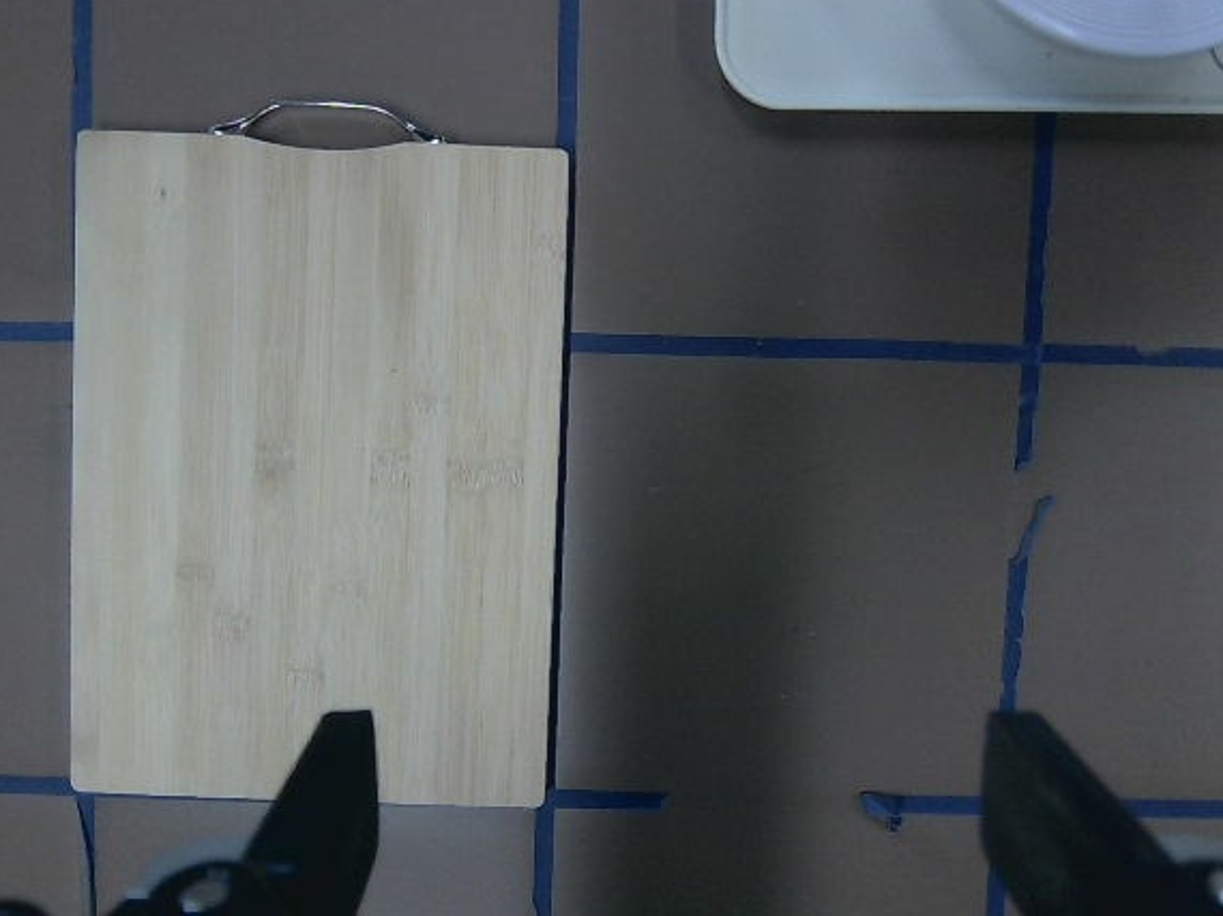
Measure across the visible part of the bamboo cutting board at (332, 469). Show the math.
Real span ≈ 24.2 cm
Opposite edges: (74, 460), (556, 477)
Span in pixels = √((556 − 74)² + (477 − 460)²) = 482 px
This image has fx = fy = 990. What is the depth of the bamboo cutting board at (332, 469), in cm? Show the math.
Distance from the camera = focal length × real span ÷ span in pixels = 990 × 24.2 ÷ 482 = 49.7 cm
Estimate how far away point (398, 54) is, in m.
0.49
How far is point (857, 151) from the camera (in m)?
0.50
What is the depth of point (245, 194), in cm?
49.1
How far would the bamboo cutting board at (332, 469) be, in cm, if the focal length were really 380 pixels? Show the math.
Distance from the camera = focal length × real span ÷ span in pixels = 380 × 24.2 ÷ 482 = 19.1 cm
